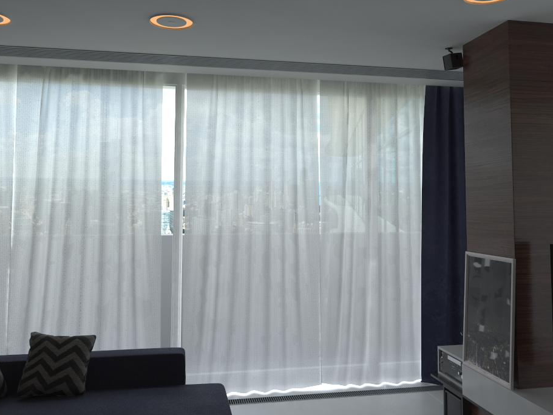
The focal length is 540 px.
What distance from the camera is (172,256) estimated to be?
441cm

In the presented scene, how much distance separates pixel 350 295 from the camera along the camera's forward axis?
4.54 m

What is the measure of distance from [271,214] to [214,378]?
4.50ft

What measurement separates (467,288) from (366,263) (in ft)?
3.94

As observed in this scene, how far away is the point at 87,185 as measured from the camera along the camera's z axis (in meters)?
4.20

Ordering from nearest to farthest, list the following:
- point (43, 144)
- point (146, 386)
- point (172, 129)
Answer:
point (146, 386)
point (43, 144)
point (172, 129)

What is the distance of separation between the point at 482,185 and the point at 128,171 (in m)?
2.65

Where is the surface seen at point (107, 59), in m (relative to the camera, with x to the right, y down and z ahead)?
(-1.23, -1.07, 3.84)

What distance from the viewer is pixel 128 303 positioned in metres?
4.30

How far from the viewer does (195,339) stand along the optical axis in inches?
170

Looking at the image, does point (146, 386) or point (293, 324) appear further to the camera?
point (293, 324)

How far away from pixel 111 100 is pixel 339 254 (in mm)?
2233

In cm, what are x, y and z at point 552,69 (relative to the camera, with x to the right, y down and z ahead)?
(159, -79, 302)

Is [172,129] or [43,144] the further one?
[172,129]

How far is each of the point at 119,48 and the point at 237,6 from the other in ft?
3.79

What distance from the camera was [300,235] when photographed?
177 inches

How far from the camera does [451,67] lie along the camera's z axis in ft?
11.4

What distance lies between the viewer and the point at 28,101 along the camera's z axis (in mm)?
4125

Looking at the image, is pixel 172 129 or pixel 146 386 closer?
pixel 146 386

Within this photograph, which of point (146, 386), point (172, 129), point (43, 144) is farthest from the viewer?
point (172, 129)

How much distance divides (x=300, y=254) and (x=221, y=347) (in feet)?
3.21

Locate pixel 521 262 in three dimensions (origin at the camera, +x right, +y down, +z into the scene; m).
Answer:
(1.35, 0.30, 2.97)

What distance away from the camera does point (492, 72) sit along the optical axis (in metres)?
3.13
